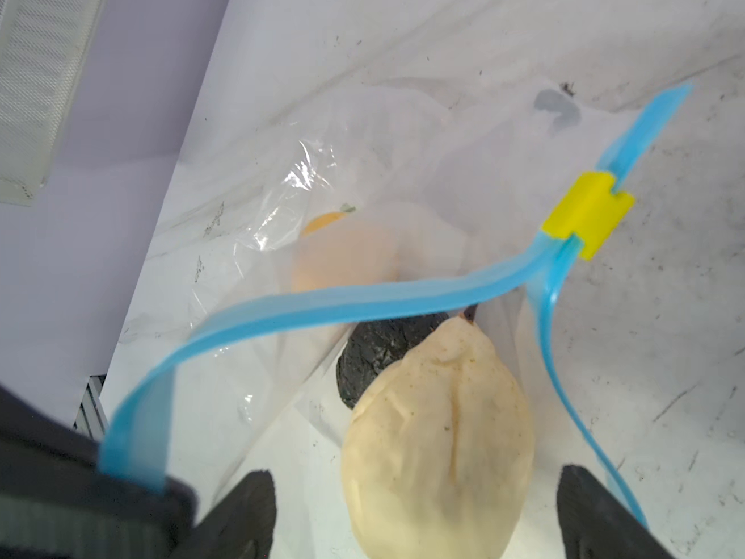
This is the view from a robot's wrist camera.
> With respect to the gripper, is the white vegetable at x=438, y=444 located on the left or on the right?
right
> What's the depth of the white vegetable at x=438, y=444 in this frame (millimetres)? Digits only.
125
